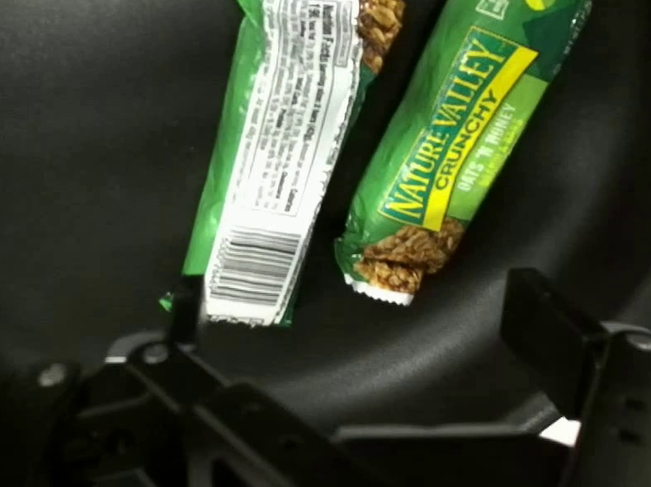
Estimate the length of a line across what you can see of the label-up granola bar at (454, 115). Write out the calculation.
Real size ≈ 4.1 cm
Edges: (405, 92), (515, 143)
Apparent size = √((515 − 405)² + (143 − 92)²) = 121 px
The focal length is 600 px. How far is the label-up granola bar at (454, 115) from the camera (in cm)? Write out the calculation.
Distance from the camera = focal length × real size ÷ apparent size = 600 × 4.1 ÷ 121 = 20.3 cm
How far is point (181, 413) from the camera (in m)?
0.10
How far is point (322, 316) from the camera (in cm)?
25.0
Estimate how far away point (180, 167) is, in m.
0.21
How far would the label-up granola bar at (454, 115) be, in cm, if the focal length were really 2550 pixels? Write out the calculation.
Distance from the camera = focal length × real size ÷ apparent size = 2550 × 4.1 ÷ 121 = 86.4 cm
